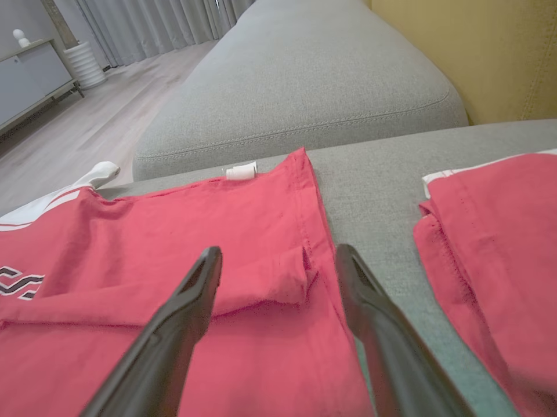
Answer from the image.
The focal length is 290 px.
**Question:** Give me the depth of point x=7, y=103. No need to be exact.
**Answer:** 191 cm.

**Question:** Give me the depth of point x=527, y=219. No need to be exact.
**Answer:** 13 cm.

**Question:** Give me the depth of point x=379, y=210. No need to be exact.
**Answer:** 20 cm.

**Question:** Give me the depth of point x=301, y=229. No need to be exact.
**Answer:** 19 cm.

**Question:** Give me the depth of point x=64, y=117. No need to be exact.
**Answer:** 223 cm.

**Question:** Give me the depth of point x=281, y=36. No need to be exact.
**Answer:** 74 cm.

